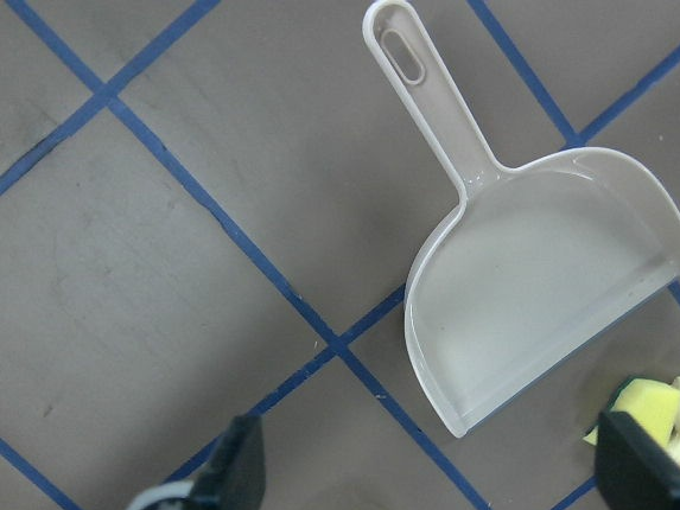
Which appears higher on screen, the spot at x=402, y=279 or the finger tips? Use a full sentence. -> In the shot, the spot at x=402, y=279 appears higher than the finger tips.
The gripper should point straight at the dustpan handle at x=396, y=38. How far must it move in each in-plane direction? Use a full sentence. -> Along its own axes, the gripper should go toward the dustpan handle by 1.2 cm left and 15.9 cm up.
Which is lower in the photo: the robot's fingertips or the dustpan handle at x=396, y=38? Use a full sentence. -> In the photo, the robot's fingertips appear lower than the dustpan handle at x=396, y=38.
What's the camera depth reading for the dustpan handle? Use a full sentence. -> The dustpan handle has a depth from the camera of 39.0 cm.
